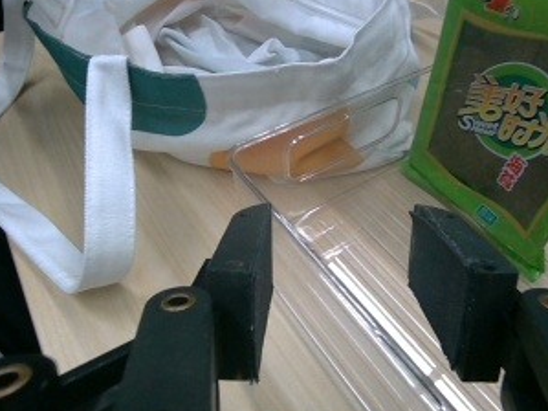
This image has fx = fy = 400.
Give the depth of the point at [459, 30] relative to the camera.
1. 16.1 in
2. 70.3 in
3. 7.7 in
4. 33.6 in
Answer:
3.
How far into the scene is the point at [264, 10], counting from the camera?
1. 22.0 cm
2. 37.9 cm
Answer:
2.
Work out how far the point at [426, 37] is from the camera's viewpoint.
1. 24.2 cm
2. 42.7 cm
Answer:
2.
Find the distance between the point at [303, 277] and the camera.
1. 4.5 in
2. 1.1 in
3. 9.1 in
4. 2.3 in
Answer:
3.
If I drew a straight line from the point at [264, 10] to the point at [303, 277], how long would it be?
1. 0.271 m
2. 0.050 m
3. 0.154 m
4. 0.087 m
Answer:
1.
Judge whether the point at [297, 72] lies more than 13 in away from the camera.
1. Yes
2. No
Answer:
2.
